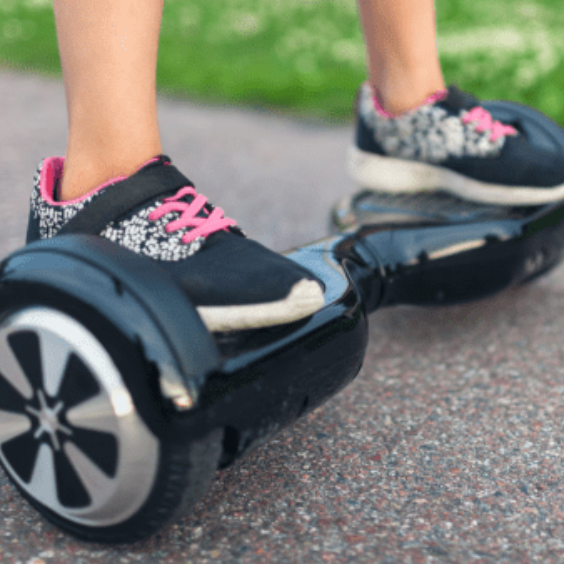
[request] Depth estimate for the black rubber tire, please. (in millimetres)
[reply] 949mm.
[request] Depth-wise, the black fabric upper at pixel (206,266) or the white rubber sole at pixel (453,181): which comes first?
[reply] The black fabric upper.
[request] what is distance of the leopard print sneaker at pixel (184,246) to the camera
(in millimetres)
[reply] 1029mm.
[request] How far into the scene is the hoverboard, counting from the camera in millimetres?
[reply] 938mm.
[request] Not the pixel distance, the real one: how far is the black rubber tire at pixel (161,499) from the white rubber sole at pixel (453,181) in millimetres?
[reply] 560mm.
[request] Need depth of the surface at (135,236) from the camera. (in millimetres)
[reply] 1036mm.
[request] What is the direct line distance between the leopard print sneaker at pixel (184,246) and the surface at (344,331) in millimetres?
[reply] 142mm.
[request] Distance from the black fabric upper at pixel (206,266) to the hoverboard at pixel (189,387) in millimetres?
[reply] 113mm.
